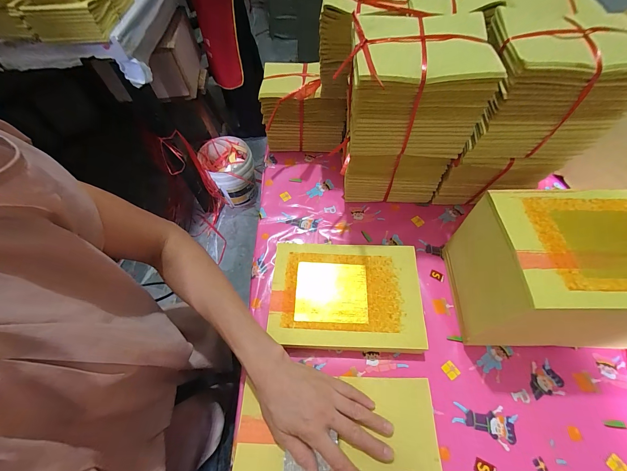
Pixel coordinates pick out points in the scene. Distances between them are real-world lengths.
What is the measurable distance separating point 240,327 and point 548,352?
0.441 metres

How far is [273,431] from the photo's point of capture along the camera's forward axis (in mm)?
310

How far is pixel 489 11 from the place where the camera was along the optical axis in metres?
0.344

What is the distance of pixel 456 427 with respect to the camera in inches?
13.86

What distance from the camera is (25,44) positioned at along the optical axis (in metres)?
0.715

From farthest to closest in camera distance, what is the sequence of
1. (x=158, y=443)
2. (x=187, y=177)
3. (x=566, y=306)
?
(x=187, y=177) > (x=158, y=443) > (x=566, y=306)

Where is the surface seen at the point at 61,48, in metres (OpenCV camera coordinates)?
(-0.675, -0.502, 0.721)

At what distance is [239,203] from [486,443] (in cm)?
131.4

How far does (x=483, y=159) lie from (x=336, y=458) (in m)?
0.440

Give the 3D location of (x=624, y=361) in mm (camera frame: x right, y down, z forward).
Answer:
(445, 180, 383)

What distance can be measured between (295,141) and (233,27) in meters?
1.223

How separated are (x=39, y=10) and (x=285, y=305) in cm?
93.2

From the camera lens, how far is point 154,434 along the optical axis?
33.0 centimetres

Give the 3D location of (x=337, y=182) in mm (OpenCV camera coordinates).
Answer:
(50, -107, 547)

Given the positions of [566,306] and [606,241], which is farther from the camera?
[606,241]

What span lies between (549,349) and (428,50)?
0.444 metres

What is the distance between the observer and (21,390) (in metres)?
0.172

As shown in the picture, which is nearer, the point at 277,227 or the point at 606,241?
the point at 606,241

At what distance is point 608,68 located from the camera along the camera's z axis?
0.288 metres

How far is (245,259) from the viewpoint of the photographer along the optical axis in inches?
51.62

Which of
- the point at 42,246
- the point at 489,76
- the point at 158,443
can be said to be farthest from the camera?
the point at 158,443

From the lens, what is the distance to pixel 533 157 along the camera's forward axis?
1.303 ft

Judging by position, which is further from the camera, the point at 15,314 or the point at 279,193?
the point at 279,193
